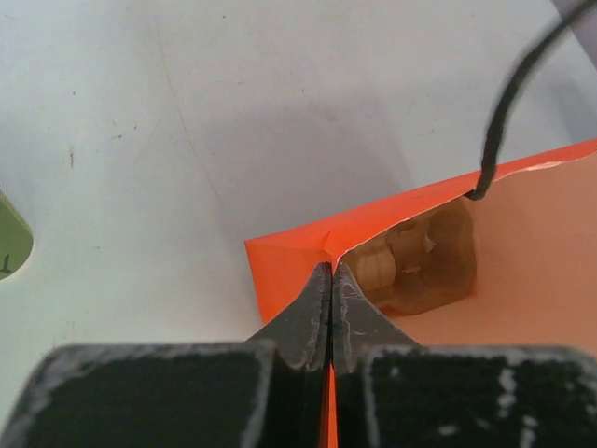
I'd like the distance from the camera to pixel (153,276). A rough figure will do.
Relative to the camera, pixel (153,276) sits at a depth of 15 inches.
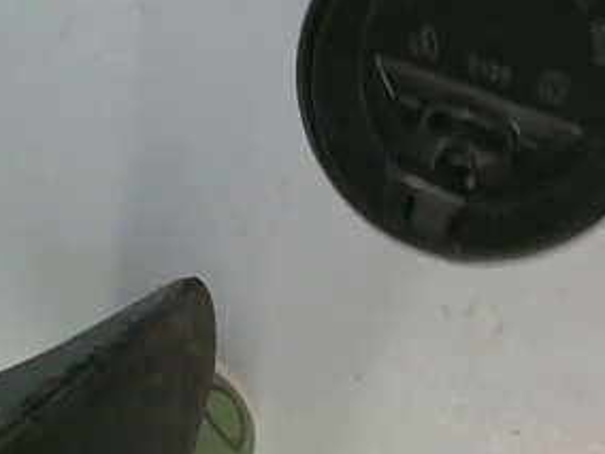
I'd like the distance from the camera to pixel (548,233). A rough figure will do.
Relative to the camera, pixel (548,233) sits at a depth of 8 inches.
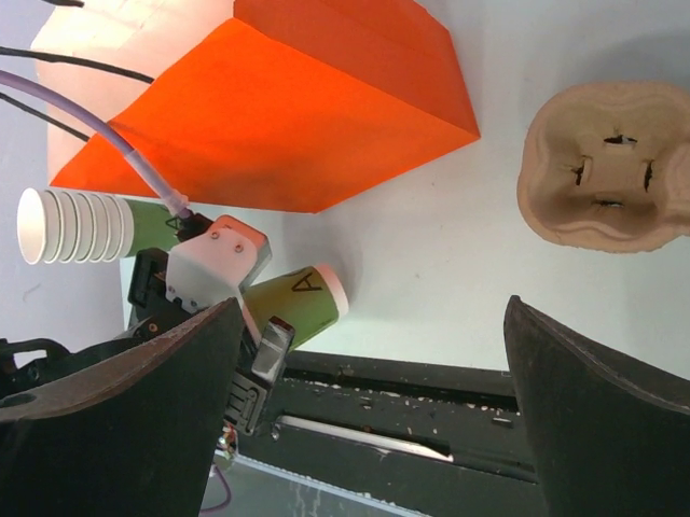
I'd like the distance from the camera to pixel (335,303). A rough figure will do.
Relative to the camera, pixel (335,303) sits at a depth of 19 inches.
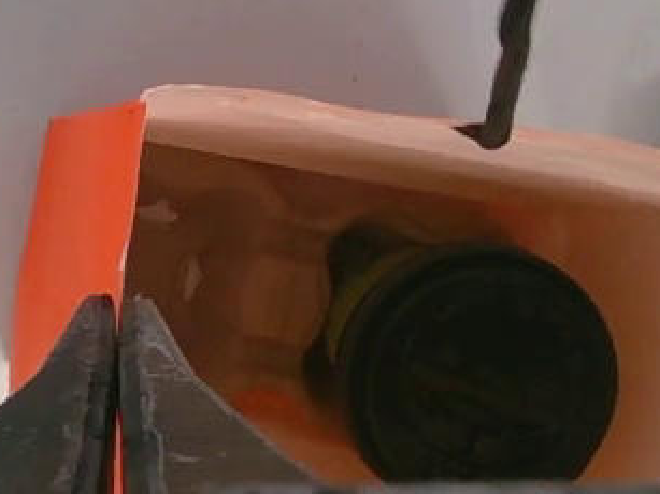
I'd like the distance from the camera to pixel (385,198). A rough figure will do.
Relative to the camera, pixel (385,198) sits at a depth of 16 inches.
